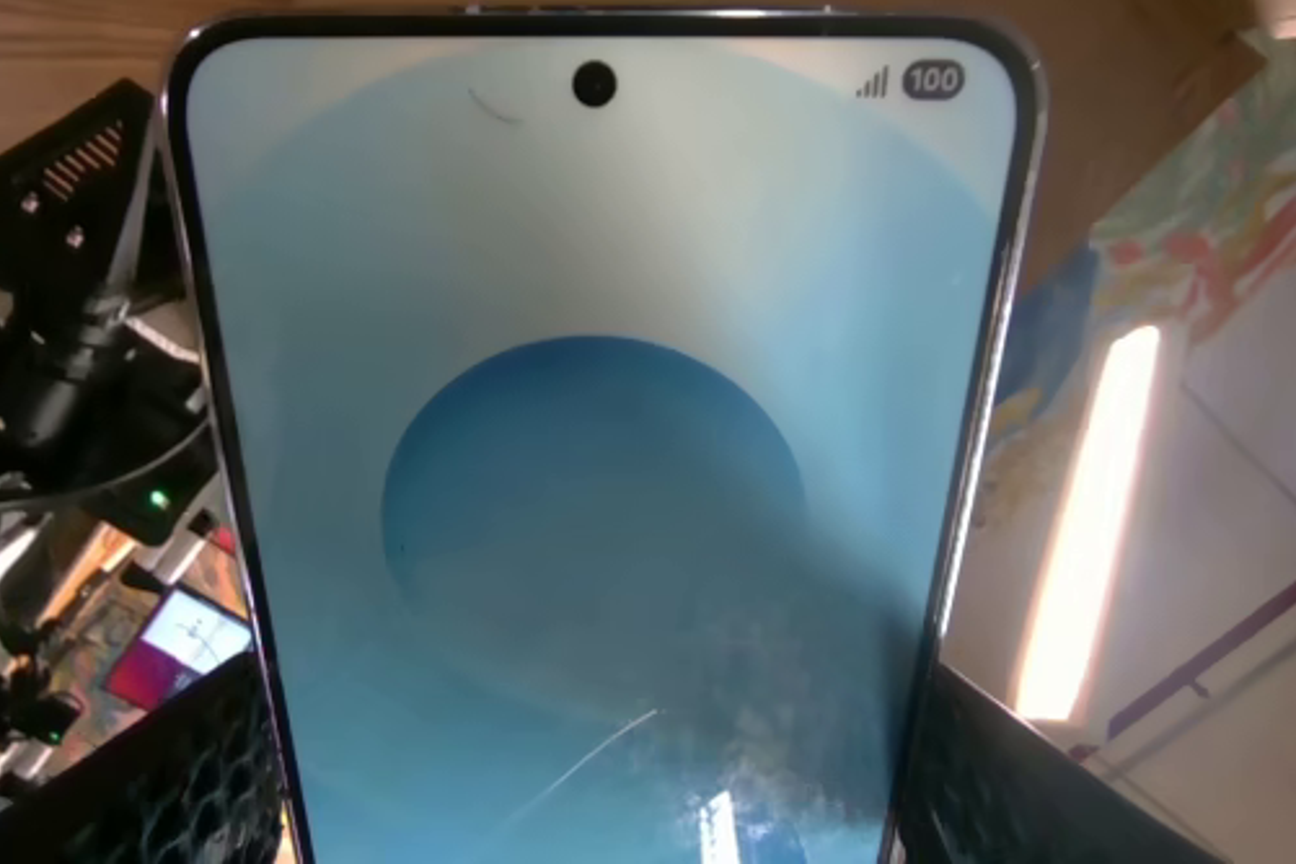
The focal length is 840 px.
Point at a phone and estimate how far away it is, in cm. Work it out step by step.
Position in the image: (601, 244)
Endpoints: (221, 435), (979, 435)
Span in pixels = 979 - 221 = 758 px
Physical span: about 7.1 cm
Depth = focal length * physical span / span in pixels = 840 * 7.1 / 758 = 7.9 cm
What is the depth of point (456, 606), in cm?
8.6
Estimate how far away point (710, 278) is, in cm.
7.4
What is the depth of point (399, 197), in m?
0.07
